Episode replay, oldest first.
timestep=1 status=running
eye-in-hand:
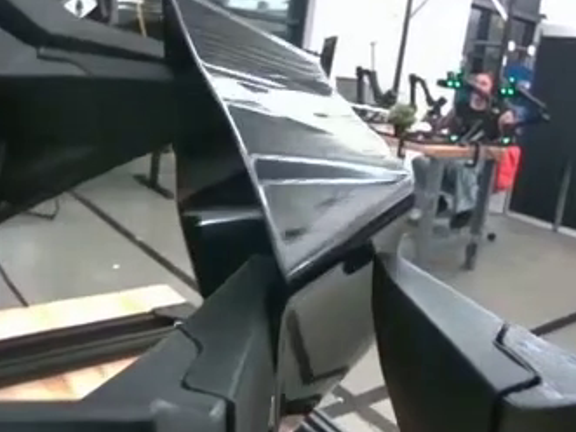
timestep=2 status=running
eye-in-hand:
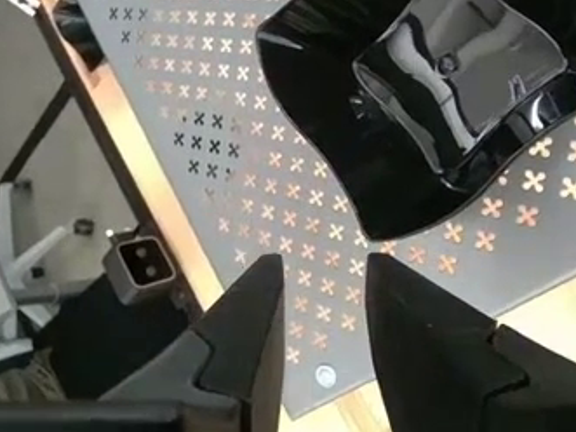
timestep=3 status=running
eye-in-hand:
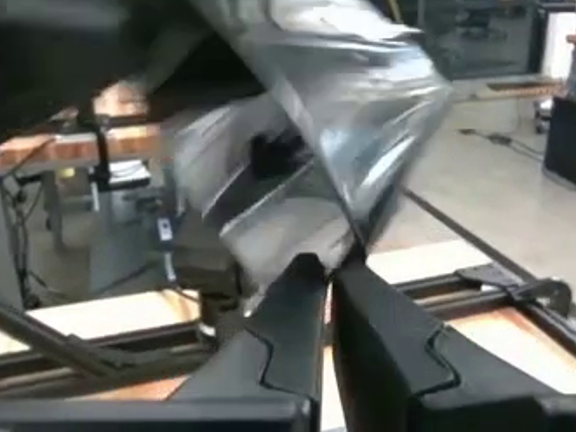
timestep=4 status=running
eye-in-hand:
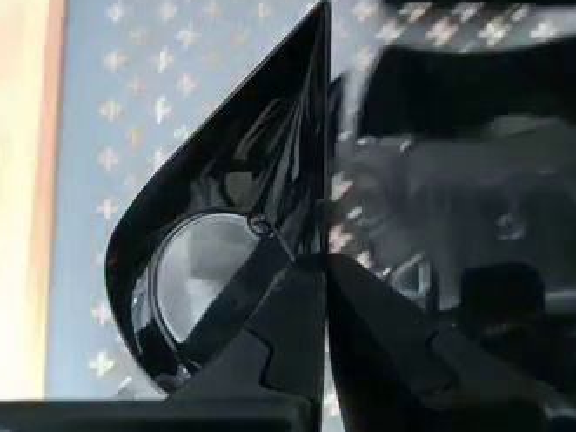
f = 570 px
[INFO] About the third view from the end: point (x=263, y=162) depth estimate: 0.8 ft
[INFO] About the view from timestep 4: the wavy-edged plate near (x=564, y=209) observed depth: 0.5 ft
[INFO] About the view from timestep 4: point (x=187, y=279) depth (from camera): 0.5 ft
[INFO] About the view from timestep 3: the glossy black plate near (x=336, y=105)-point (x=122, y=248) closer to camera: the glossy black plate near (x=336, y=105)
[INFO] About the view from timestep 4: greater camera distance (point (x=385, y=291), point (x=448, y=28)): point (x=448, y=28)
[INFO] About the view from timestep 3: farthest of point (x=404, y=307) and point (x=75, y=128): point (x=75, y=128)
